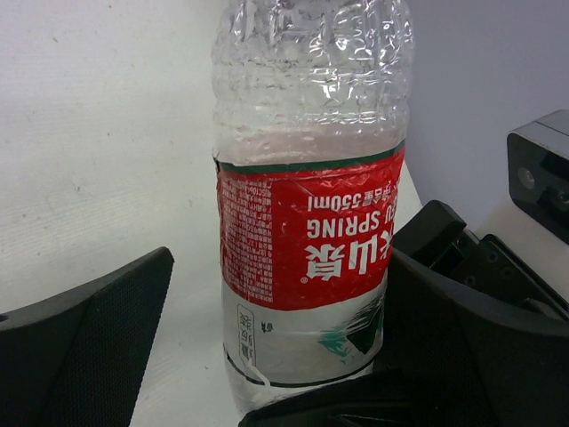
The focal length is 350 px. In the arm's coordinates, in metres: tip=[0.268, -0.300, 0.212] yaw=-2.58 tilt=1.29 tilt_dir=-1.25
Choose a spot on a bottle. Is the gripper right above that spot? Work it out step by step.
Bottle: at (311, 77)
Where the gripper would land: (128, 310)
Gap right in the image ≈ -0.034 m, ignoring height (the point only appears right of the landing spot because of the viewpoint)
Gap up in the image ≈ 0.042 m
Image right, in the arm's axes = (cos(yaw), sin(yaw)) = (cos(-2.58), sin(-2.58)) = (-0.846, -0.533)
Image up, in the arm's axes = (-sin(yaw), cos(yaw)) = (0.533, -0.846)
Move = gap right × image right + gap up × image up = -0.034 × (-0.846, -0.533) + 0.042 × (0.533, -0.846) = (0.051, -0.017) m
New position = tip + move = (0.268, -0.300) + (0.051, -0.017) = (0.319, -0.317) m
Distance to move = √(0.051² + (-0.017)²) = 0.054 m
Lined up (within 0.02 m)? 0.054 ≥ 0.02, so no
